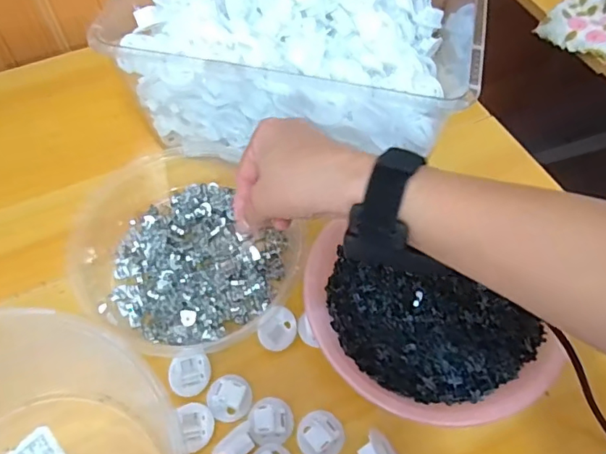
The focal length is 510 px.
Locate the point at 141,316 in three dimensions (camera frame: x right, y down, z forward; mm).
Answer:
(-130, 72, 415)

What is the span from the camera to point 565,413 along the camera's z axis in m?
0.385

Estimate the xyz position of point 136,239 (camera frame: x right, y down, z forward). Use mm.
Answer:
(-147, 11, 452)

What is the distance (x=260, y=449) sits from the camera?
14.31 inches

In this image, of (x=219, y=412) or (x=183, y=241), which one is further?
(x=183, y=241)

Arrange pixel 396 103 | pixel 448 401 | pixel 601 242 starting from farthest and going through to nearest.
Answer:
1. pixel 396 103
2. pixel 448 401
3. pixel 601 242

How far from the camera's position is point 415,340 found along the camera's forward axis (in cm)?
38.5

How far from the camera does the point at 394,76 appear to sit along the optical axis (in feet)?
1.514

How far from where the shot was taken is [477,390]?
1.209 feet

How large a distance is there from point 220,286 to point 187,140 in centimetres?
15.2

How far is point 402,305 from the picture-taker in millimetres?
408

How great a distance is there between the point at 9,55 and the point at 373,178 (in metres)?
0.535

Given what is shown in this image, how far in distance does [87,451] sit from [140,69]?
0.290 metres

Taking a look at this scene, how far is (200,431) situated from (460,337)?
19.9 centimetres

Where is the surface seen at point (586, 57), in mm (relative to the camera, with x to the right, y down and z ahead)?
(330, -199, 599)

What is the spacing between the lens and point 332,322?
0.395 metres

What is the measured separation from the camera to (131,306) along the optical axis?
1.376 ft

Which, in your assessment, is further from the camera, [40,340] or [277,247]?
[277,247]

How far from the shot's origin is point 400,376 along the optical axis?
36.9cm

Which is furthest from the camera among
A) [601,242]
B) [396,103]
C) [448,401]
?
[396,103]

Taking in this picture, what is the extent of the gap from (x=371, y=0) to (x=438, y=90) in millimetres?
126

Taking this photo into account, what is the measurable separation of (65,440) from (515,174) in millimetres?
460

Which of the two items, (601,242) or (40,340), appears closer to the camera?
(601,242)
